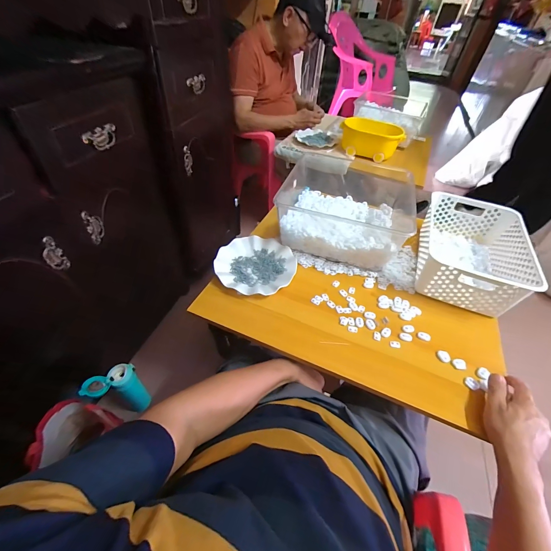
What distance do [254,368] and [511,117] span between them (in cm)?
220.3

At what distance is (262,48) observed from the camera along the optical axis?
1.184 metres

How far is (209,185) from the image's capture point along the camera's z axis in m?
1.043

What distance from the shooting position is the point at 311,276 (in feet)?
2.113

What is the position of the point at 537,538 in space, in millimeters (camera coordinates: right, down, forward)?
(302, 302, 317)

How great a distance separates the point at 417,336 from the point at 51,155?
79.1cm

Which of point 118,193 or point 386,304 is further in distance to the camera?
point 118,193

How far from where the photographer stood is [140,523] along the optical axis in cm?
19.9

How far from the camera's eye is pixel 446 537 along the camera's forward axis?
0.348 m

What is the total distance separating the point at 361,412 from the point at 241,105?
1348 mm

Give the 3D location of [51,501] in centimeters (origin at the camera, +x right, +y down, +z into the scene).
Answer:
(-15.0, 15.2, 18.5)

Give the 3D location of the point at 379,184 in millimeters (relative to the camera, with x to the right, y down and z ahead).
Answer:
(543, -472, 1436)

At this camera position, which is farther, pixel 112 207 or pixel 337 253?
pixel 112 207

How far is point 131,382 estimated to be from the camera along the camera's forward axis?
76.4 cm

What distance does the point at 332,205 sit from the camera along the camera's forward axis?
781mm

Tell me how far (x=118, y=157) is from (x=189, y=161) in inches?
8.88

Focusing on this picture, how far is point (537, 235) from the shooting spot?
5.191 ft

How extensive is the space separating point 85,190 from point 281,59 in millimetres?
1140

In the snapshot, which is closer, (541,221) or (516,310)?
(541,221)

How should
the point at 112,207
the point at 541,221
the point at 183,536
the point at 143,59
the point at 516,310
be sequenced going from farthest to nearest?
1. the point at 516,310
2. the point at 541,221
3. the point at 112,207
4. the point at 143,59
5. the point at 183,536

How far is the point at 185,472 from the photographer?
34.7 cm

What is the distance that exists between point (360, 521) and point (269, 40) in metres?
1.599

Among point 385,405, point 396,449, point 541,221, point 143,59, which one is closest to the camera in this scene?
point 396,449
